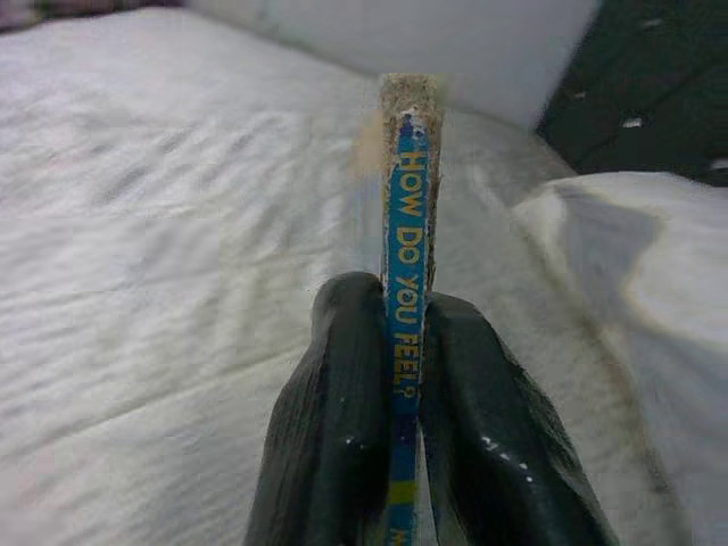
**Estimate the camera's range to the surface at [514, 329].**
0.487 metres

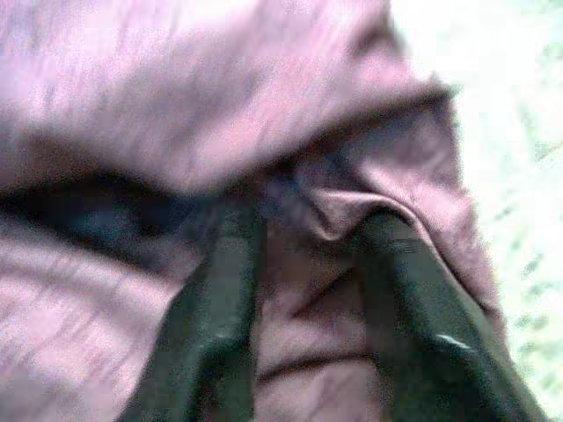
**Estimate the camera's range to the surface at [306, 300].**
0.100 metres

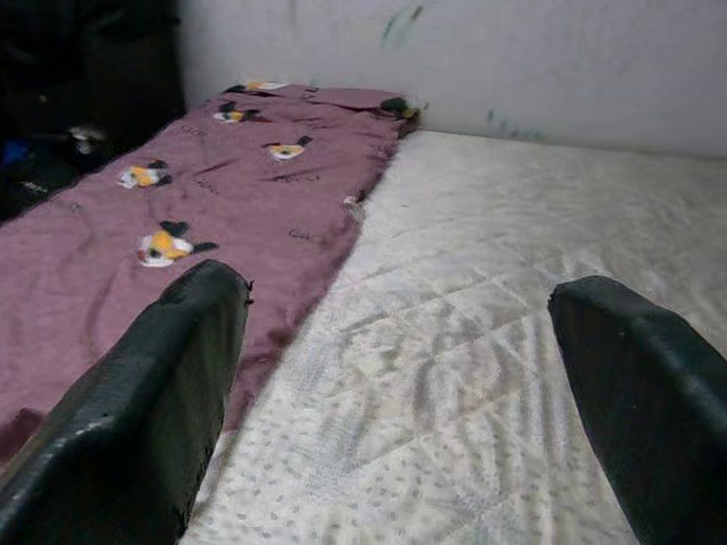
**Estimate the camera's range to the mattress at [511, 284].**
0.750 metres

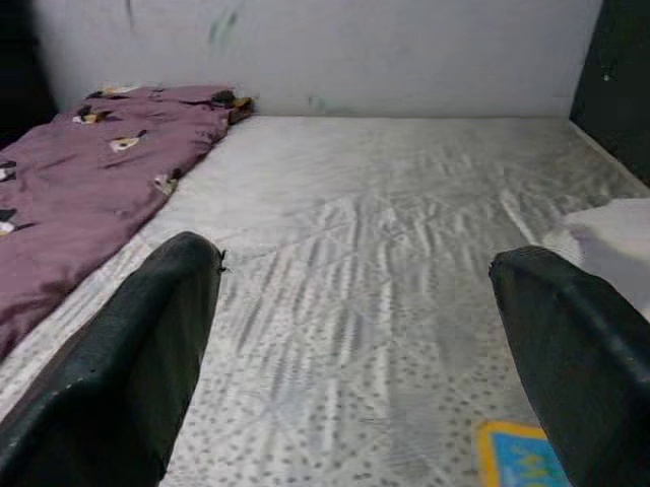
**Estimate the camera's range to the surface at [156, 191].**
0.960 metres

